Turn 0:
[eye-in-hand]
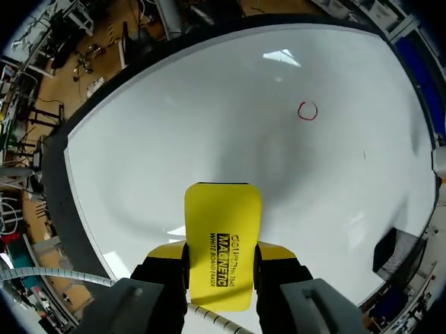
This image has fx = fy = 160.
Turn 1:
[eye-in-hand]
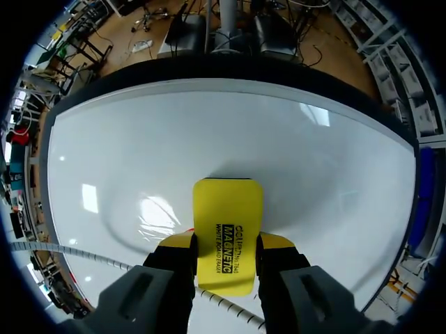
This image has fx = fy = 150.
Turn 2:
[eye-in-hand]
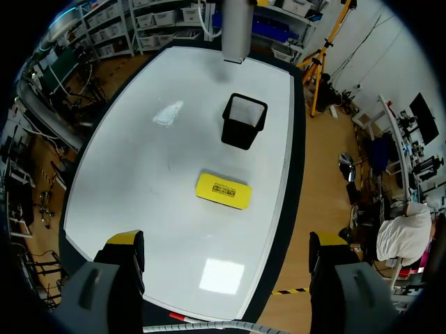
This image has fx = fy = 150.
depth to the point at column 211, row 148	34.1 centimetres
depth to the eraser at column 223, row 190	28.8 centimetres
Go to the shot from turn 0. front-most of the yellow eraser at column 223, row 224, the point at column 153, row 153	The yellow eraser at column 223, row 224
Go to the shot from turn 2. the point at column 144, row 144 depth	32.7 centimetres
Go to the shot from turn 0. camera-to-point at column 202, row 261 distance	8.8 centimetres
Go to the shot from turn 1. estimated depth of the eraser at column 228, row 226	9.1 centimetres
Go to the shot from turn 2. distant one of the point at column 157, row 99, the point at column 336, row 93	The point at column 336, row 93
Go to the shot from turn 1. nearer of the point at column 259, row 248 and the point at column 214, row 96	The point at column 259, row 248
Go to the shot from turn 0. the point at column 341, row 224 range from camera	16.4 centimetres
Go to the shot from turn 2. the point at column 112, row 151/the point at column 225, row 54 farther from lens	The point at column 112, row 151
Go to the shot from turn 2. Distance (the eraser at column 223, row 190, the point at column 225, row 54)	27.6 centimetres
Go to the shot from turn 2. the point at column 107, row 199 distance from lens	27.5 centimetres
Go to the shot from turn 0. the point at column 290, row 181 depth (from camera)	17.1 centimetres
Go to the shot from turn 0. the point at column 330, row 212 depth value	16.6 centimetres
